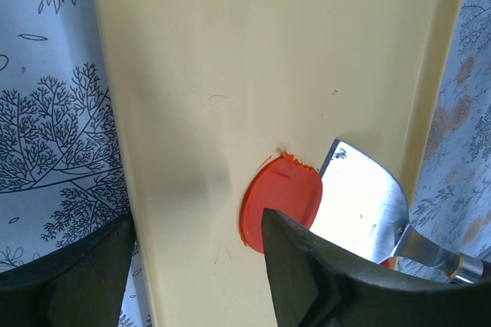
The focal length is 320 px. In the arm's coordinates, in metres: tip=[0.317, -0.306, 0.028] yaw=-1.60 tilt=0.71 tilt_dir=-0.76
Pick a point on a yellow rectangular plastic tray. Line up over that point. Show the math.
Yellow rectangular plastic tray: pixel (252, 75)
Spot straight below the gripper: (182, 204)
Gap right in the picture ≈ 0.037 m
Gap up in the picture ≈ 0.061 m
Picture right, in the arm's axes = (cos(yaw), sin(yaw)) = (cos(-1.60), sin(-1.60)) = (-0.029, -1.000)
Picture up, in the arm's axes = (-sin(yaw), cos(yaw)) = (1.000, -0.029)
Move = gap right × picture right + gap up × picture up = 0.037 × (-0.029, -1.000) + 0.061 × (1.000, -0.029) = (0.060, -0.039) m
Target = tip + move = (0.317, -0.306) + (0.060, -0.039) = (0.377, -0.345) m
Distance to move = √(0.060² + (-0.039)²) = 0.072 m
Lined up already (within 0.02 m)? 0.072 ≥ 0.02, so no
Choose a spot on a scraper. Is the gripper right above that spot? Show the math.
Scraper: pixel (362, 219)
Spot straight below the gripper: (182, 204)
Gap right in the picture ≈ 0.127 m
Gap up in the picture ≈ -0.034 m
Picture right, in the arm's axes = (cos(yaw), sin(yaw)) = (cos(-1.60), sin(-1.60)) = (-0.029, -1.000)
Picture up, in the arm's axes = (-sin(yaw), cos(yaw)) = (1.000, -0.029)
Move = gap right × picture right + gap up × picture up = 0.127 × (-0.029, -1.000) + (-0.034) × (1.000, -0.029) = (-0.038, -0.126) m
Target = tip + move = (0.317, -0.306) + (-0.038, -0.126) = (0.279, -0.432) m
Distance to move = √((-0.038)² + (-0.126)²) = 0.132 m
Lined up (within 0.02 m)? 0.132 ≥ 0.02, so no
